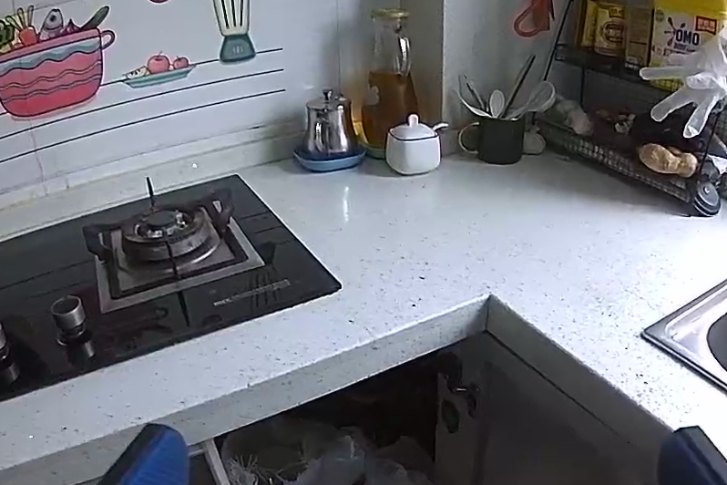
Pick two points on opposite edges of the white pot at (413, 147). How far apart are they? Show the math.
True span ≈ 9.6 cm
Opposite edges: (409, 174), (418, 119)
Span in the image = sqrt((418 - 409)^2 + (174 - 119)^2) = 56 px
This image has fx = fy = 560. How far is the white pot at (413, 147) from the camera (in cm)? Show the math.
Depth = focal length * true span / span in the image = 560 * 9.6 / 56 = 96.0 cm
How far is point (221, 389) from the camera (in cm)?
49.1
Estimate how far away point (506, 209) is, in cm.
83.5
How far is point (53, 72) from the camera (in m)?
0.722
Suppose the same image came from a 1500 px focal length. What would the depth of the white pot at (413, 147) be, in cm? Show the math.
Depth = focal length * true span / span in the image = 1500 * 9.6 / 56 = 257.1 cm
